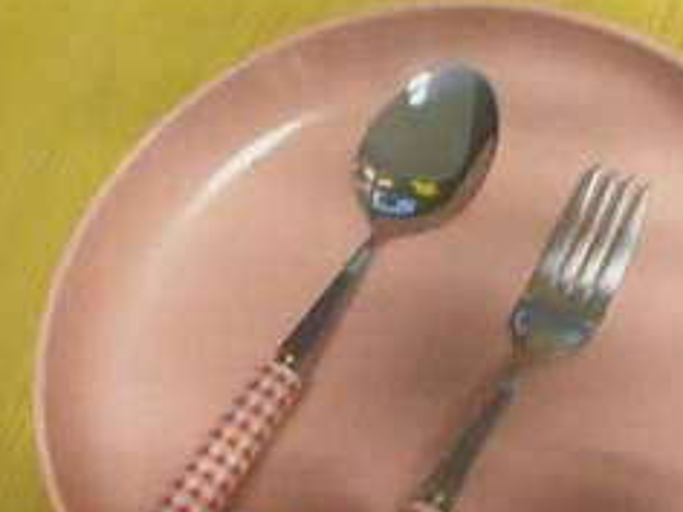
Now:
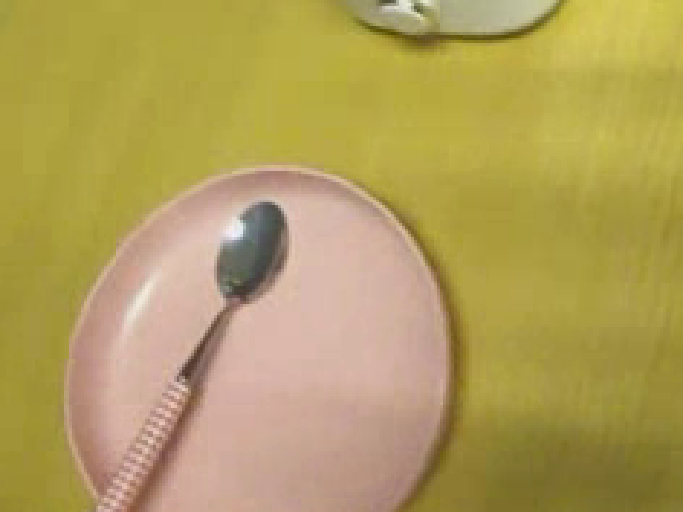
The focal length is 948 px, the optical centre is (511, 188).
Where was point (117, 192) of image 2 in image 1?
[155, 29]
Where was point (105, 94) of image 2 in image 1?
out of view
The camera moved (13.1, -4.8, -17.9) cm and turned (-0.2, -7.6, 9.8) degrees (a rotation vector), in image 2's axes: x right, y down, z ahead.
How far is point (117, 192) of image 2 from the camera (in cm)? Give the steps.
Same point in image 1: (155, 29)
Lens distortion: too large to triangulate
Depth ≈ 50.2 cm
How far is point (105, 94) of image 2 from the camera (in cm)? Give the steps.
Same point in image 1: out of view, so can't triangulate
Depth ≈ 54.4 cm
